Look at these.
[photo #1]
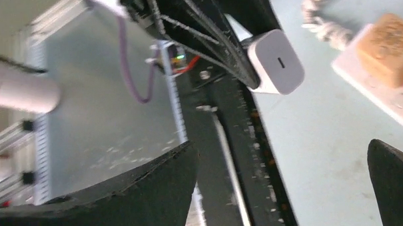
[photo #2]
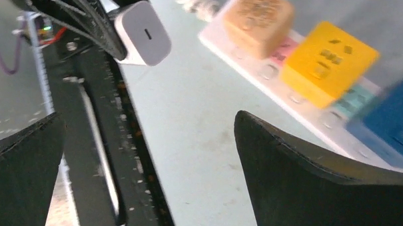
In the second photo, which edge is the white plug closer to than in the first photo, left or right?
left
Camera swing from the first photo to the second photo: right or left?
right
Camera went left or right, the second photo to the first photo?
left
